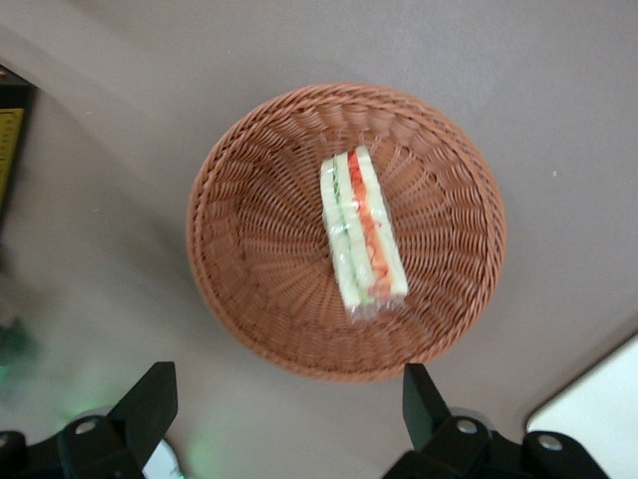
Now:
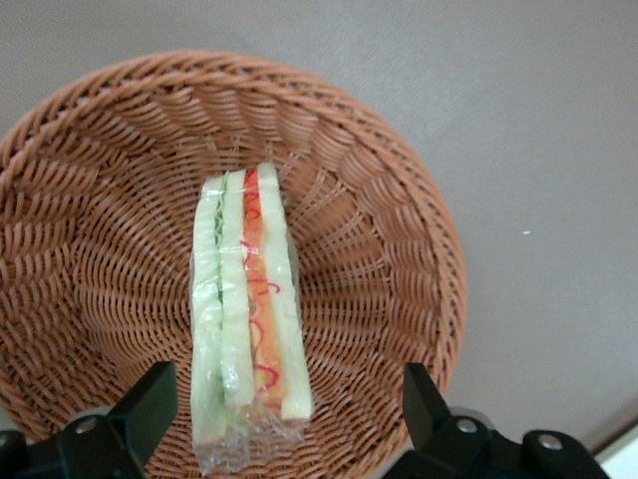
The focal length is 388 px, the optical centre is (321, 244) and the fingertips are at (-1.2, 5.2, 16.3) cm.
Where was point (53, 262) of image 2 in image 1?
[229, 225]
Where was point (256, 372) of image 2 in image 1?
[374, 270]
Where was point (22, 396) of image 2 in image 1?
[223, 309]
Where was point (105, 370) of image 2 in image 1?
[262, 294]
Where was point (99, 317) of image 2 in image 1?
[256, 259]
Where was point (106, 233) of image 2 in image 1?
[259, 203]
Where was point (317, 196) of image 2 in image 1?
[396, 164]
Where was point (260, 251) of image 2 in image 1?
[366, 203]
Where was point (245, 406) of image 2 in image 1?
[371, 288]
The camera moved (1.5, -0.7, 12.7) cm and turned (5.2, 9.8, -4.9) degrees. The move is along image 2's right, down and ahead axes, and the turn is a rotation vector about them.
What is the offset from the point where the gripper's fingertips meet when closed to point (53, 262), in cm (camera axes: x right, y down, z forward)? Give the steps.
Same point in image 1: (229, 225)
Lens distortion: small
Corrected for the turn = (229, 225) rotated by (-5.2, -9.8, 4.9) degrees = (156, 249)
Shift in x = 156 - 53 = 103 px
Pixels from centre = 156 - 321 = -165 px
Depth = (focal length · move right - pixels from centre · move ahead) / shift = (388 · 1.5 - (-165) · 12.7) / 103 = (582 - (-2095.5)) / 103 = 2677.5 / 103 = 26.0 cm
Right of the camera ≈ -18.2 cm
Down from the camera ≈ 1.2 cm
Offset = (right, down, depth) - fingertips = (-18.2, 1.2, 26.0) - (-1.2, 5.2, 16.3) = (-17.0, -4.0, 9.7) cm
Between the fingers? no
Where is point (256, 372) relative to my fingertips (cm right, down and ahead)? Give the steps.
Same point in image 1: (374, 270)
Lens distortion: small
Corrected for the turn = (374, 270) rotated by (-5.2, -9.8, 4.9) degrees = (304, 307)
Shift in y = 307 - 372 = -65 px
Pixels from centre = 307 - 244 = 63 px
Depth = (focal length · move down - pixels from centre · move ahead) / shift = (388 · (-0.7) - 63 · 12.7) / (-65) = (-271.6 - 800.1) / (-65) = -1071.7 / (-65) = 16.5 cm
Right of the camera = (x - centre x) · depth / focal length = (256 - 321) · 16.5 / 388 = -2.8 cm
Down from the camera = (y - centre y) · depth / focal length = (372 - 244) · 16.5 / 388 = 5.4 cm
Offset = (right, down, depth) - fingertips = (-2.8, 5.4, 16.5) - (-1.2, 5.2, 16.3) = (-1.6, 0.2, 0.2) cm
Between the fingers? yes
